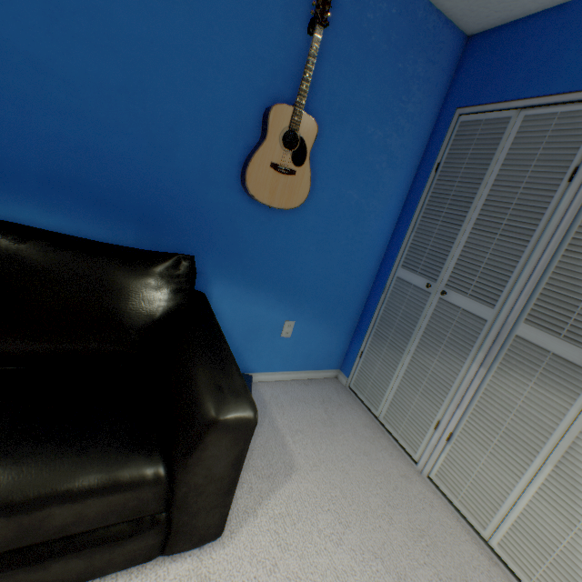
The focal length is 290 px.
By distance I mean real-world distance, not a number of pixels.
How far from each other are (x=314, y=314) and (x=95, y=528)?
1.57m

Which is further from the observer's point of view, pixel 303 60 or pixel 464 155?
pixel 464 155

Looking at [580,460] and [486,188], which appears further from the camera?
[486,188]

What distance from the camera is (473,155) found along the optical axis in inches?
66.1

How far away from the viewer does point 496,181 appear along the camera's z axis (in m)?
1.55

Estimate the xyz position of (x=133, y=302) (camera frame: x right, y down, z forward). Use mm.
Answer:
(-617, 44, 1138)

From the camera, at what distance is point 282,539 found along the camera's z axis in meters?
1.22

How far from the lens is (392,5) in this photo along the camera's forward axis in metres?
1.52

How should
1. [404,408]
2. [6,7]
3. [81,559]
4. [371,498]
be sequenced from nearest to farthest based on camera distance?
[81,559]
[6,7]
[371,498]
[404,408]

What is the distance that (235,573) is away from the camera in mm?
1070

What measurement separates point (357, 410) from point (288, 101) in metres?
2.04

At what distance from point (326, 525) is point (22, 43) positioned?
7.46ft

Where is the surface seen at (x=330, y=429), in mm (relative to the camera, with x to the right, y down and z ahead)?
(258, 906, 1900)

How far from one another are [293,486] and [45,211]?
5.62 ft

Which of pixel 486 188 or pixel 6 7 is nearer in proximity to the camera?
pixel 6 7

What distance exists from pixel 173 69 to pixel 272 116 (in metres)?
0.46

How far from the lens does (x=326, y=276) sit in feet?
6.69

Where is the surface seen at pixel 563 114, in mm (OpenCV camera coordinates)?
(1249, -811, 1335)

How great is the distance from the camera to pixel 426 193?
1931 millimetres

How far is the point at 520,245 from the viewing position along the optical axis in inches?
56.3

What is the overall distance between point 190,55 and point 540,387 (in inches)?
83.8

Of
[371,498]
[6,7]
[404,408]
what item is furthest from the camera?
[404,408]

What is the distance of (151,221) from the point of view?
145 cm
